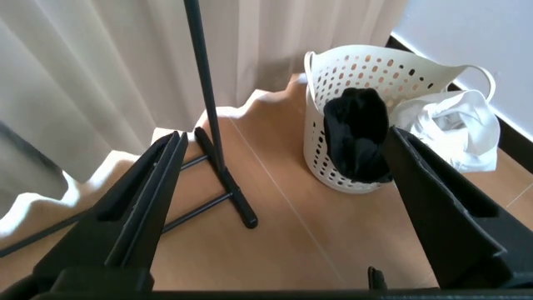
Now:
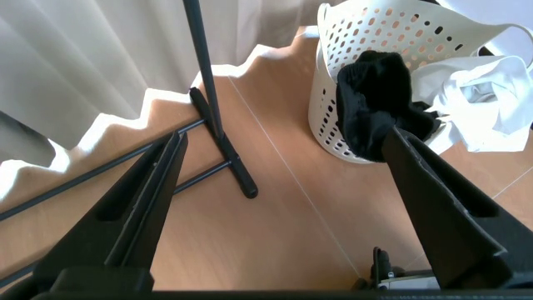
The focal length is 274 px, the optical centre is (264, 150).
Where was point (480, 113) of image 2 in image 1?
[453, 138]
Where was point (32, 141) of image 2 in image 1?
[48, 172]
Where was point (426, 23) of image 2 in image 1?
[401, 67]
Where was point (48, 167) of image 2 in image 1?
[60, 200]
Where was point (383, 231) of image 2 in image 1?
[381, 258]
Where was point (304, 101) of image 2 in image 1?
[299, 138]
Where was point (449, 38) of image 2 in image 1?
[421, 78]
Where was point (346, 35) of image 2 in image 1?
[332, 78]
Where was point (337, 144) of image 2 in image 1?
[331, 174]
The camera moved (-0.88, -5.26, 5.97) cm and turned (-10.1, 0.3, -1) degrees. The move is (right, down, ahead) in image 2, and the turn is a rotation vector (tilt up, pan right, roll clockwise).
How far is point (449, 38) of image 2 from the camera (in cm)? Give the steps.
Same point in image 1: (421, 78)
Lens distortion: small
Corrected for the turn = (421, 78) rotated by (10.1, -0.3, 1) degrees = (431, 27)
Shift in x = 431 - 449 = -18 px
Pixels from centre = 431 - 264 = 167 px
Depth = (focal length * move right - pixels from centre * move ahead) / shift = (274 * (-0.88) - 167 * 5.97) / (-18) = (-241.12 - 996.99) / (-18) = -1238.11 / (-18) = 68.8 cm
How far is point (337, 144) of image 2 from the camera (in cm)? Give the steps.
Same point in image 1: (331, 174)
Lens distortion: small
Corrected for the turn = (331, 174) rotated by (10.1, -0.3, 1) degrees = (329, 127)
Shift in y = 127 - 144 = -17 px
Pixels from centre = 127 - 150 = -23 px
Depth = (focal length * move down - pixels from centre * move ahead) / shift = (274 * (-5.26) - (-23) * 5.97) / (-17) = (-1441.24 - (-137.31)) / (-17) = -1303.93 / (-17) = 76.7 cm
